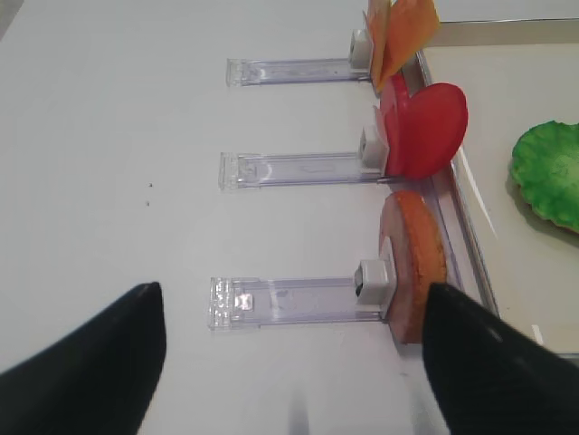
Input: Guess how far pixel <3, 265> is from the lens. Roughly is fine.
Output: Approximately 35 centimetres.
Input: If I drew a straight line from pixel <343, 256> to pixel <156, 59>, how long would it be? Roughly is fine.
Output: approx 32 centimetres
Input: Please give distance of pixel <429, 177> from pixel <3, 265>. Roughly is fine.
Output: About 36 centimetres.
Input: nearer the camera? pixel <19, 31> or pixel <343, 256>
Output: Pixel <343, 256>.
